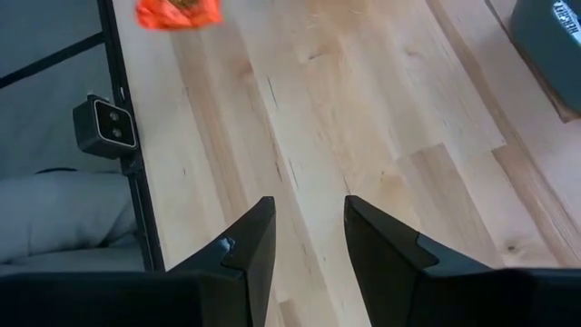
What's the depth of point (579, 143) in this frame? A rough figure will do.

224 millimeters

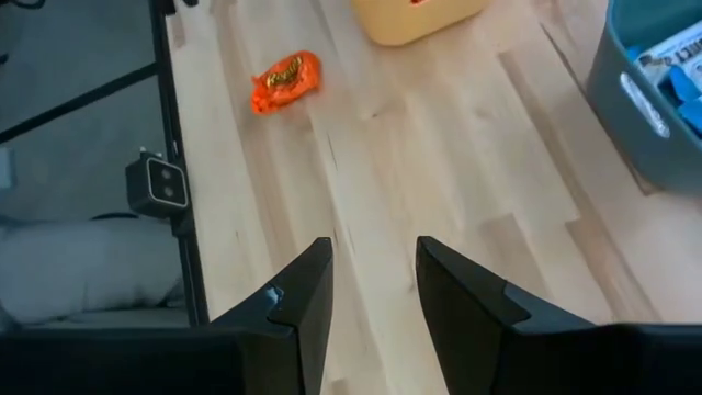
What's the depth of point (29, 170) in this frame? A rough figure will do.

1673 millimeters

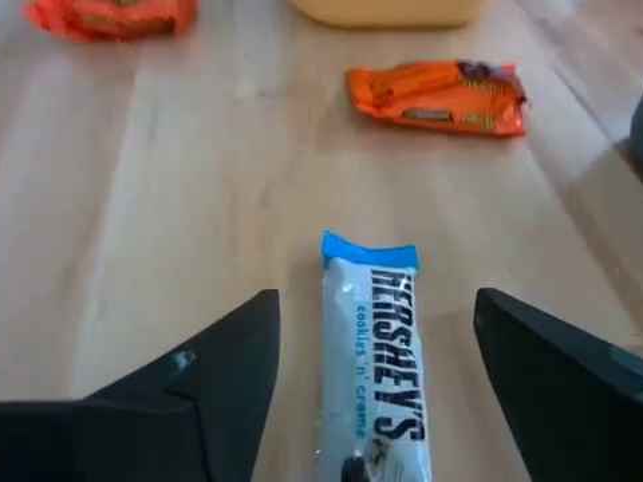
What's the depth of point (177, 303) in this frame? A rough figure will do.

141 millimeters

